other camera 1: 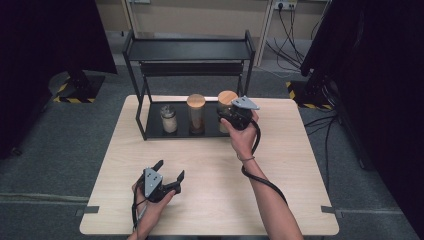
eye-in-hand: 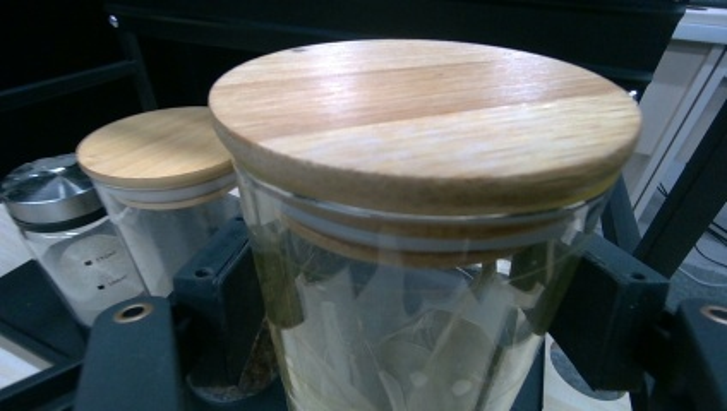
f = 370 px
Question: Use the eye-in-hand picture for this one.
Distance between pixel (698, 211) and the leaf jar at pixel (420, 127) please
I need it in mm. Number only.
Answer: 107

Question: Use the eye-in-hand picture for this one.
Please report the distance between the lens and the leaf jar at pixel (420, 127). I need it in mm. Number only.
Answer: 54

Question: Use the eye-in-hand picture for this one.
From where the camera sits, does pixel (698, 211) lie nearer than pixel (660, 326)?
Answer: no

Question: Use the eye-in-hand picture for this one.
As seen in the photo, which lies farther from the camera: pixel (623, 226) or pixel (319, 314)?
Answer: pixel (623, 226)

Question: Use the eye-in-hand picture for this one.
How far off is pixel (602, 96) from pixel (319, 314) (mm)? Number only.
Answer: 61

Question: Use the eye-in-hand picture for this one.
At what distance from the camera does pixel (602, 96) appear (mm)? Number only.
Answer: 64

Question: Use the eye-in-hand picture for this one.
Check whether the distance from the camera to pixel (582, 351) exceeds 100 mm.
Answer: no

